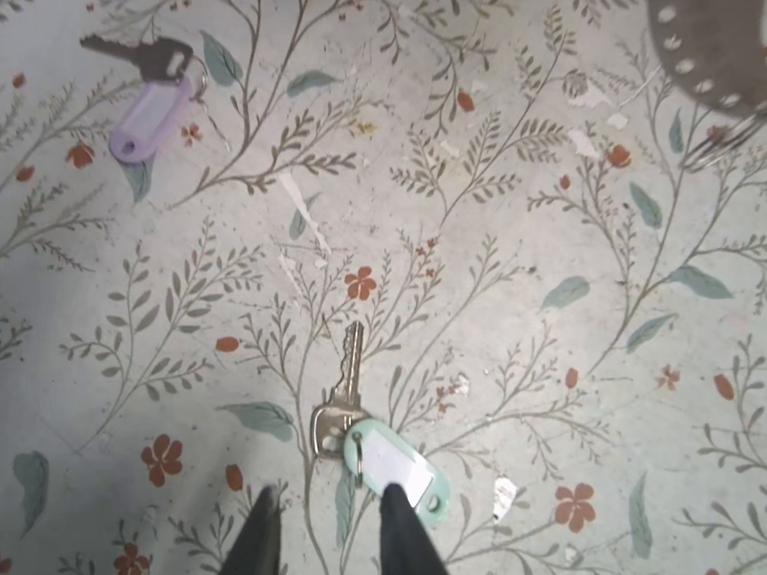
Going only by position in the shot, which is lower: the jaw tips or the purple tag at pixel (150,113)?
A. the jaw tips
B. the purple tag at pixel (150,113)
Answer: A. the jaw tips
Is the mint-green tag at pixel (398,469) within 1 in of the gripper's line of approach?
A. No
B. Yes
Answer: A. No
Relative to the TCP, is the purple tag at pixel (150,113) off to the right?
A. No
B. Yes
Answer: A. No
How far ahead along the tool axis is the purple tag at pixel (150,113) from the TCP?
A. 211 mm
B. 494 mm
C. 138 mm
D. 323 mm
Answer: C. 138 mm
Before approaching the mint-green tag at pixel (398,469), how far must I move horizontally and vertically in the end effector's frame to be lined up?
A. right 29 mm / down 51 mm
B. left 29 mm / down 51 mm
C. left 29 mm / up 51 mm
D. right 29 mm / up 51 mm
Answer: A. right 29 mm / down 51 mm
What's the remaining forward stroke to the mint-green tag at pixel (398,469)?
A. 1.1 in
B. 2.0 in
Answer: B. 2.0 in
